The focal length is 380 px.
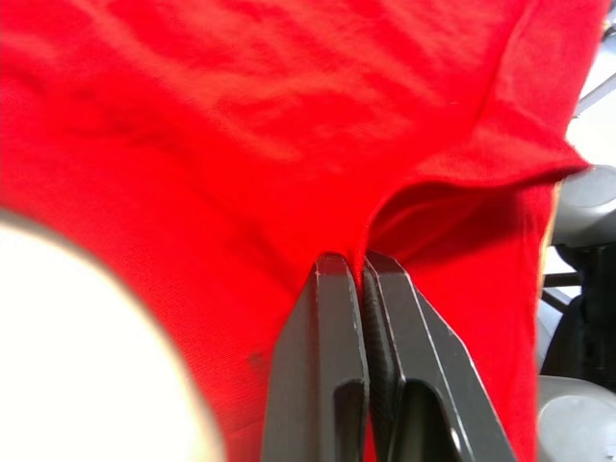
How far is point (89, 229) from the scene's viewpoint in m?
0.108

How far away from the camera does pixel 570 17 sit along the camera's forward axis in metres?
0.187

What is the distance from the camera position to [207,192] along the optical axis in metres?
0.115

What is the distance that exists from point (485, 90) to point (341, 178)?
0.085 metres

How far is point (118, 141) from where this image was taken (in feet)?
0.396

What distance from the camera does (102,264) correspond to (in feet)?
0.343

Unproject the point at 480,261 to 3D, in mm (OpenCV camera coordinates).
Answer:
(51, 9, 111)

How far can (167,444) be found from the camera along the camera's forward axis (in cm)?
9.2

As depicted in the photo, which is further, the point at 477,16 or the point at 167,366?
the point at 477,16

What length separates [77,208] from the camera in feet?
0.358

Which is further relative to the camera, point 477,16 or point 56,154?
point 477,16

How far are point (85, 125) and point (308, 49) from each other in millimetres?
87

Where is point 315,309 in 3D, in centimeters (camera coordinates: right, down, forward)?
(0.1, 1.4, 6.8)

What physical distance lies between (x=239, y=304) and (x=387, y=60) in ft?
0.387

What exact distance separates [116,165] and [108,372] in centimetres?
6.1

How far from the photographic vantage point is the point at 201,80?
0.133 meters

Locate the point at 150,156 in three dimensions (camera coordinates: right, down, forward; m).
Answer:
(-0.050, -0.024, 0.119)

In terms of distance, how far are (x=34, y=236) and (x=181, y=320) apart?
4.9 centimetres

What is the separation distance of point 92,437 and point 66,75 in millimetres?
111

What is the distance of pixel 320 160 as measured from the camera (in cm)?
12.1
